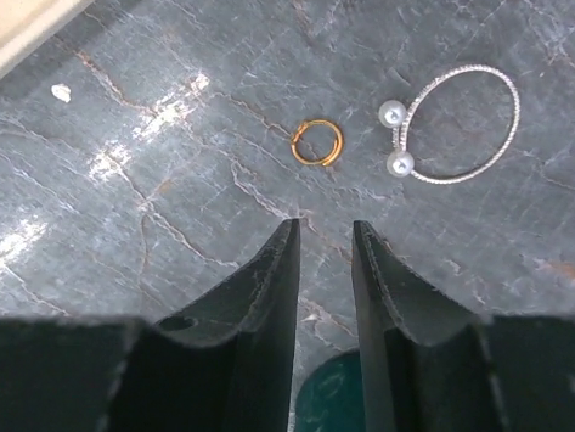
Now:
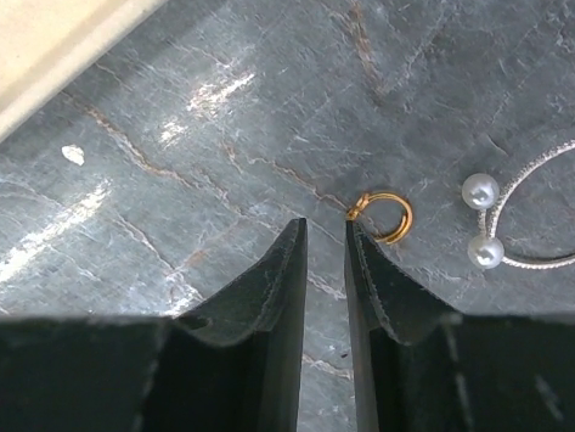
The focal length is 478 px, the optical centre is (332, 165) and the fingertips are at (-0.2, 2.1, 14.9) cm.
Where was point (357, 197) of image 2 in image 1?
[297, 125]
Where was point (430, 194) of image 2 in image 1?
[355, 121]
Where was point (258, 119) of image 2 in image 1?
[216, 59]
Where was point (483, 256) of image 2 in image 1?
[397, 166]
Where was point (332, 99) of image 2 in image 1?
[274, 41]
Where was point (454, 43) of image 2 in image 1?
out of view
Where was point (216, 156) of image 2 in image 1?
[183, 91]
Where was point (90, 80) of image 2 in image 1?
[79, 27]
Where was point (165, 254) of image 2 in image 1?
[138, 185]
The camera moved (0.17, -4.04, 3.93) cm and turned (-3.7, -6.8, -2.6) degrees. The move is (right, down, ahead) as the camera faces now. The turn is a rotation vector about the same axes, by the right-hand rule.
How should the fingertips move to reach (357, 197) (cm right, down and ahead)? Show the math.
Match in image 1: (297, 125)
Lens distortion: small
With the camera's turn undone = (297, 125) rotated by (3.7, 6.8, 2.6) degrees = (356, 93)
Shift in y = 93 − 197 = -104 px
Pixels from centre = 93 − 165 = -72 px
Depth = (focal length × move down − pixels from centre × move ahead) / shift = (478 × (-4.04) − (-72) × 3.93) / (-104) = (-1931.12 − (-282.96)) / (-104) = -1648.16 / (-104) = 15.8 cm
Right of the camera = (x − centre x) × depth / focal length = (357 − 332) × 15.8 / 478 = 0.8 cm
Down from the camera = (y − centre y) × depth / focal length = (197 − 165) × 15.8 / 478 = 1.1 cm
From the fingertips = (right, down, depth) − fingertips = (0.8, 1.1, 15.8) − (-0.2, 2.1, 14.9) = (1.0, -1.0, 0.9) cm
Between the fingers? maybe
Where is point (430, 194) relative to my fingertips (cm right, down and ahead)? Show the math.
Match in image 1: (355, 121)
Lens distortion: small
With the camera's turn undone = (355, 121) rotated by (3.7, 6.8, 2.6) degrees = (416, 91)
Shift in y = 91 − 194 = -103 px
Pixels from centre = 91 − 165 = -74 px
Depth = (focal length × move down − pixels from centre × move ahead) / shift = (478 × (-4.04) − (-74) × 3.93) / (-103) = (-1931.12 − (-290.82)) / (-103) = -1640.3 / (-103) = 15.9 cm
Right of the camera = (x − centre x) × depth / focal length = (430 − 332) × 15.9 / 478 = 3.3 cm
Down from the camera = (y − centre y) × depth / focal length = (194 − 165) × 15.9 / 478 = 1.0 cm
From the fingertips = (right, down, depth) − fingertips = (3.3, 1.0, 15.9) − (-0.2, 2.1, 14.9) = (3.5, -1.1, 1.0) cm
Between the fingers? maybe
